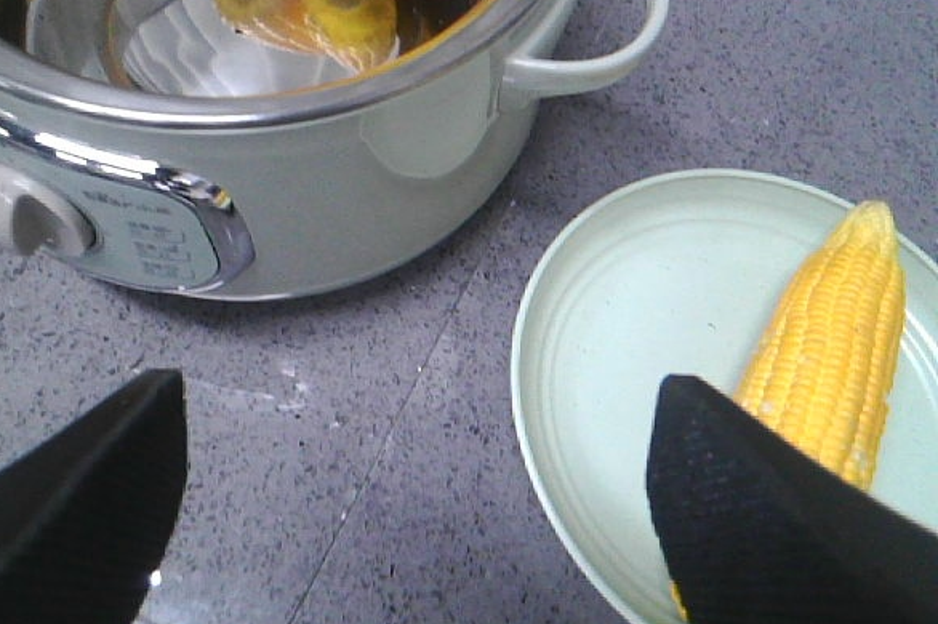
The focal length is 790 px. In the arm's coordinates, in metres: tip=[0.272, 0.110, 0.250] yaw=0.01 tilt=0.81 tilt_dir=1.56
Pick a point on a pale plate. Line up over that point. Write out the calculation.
Pale plate: at (661, 282)
Going straight down, the gripper lands at: (398, 535)
Gap right in the picture ≈ 0.110 m
Gap up in the picture ≈ 0.104 m
Picture right, in the arm's axes = (cos(yaw), sin(yaw)) = (cos(0.01), sin(0.01)) = (1.000, 0.010)
Picture up, in the arm's axes = (-sin(yaw), cos(yaw)) = (-0.010, 1.000)
Move = gap right × picture right + gap up × picture up = 0.110 × (1.000, 0.010) + 0.104 × (-0.010, 1.000) = (0.109, 0.105) m
Target = tip + move = (0.272, 0.110) + (0.109, 0.105) = (0.381, 0.215) m
Distance to move = √(0.109² + 0.105²) = 0.151 m
Lined up before moving (within 0.02 m)? 0.151 ≥ 0.02, so no
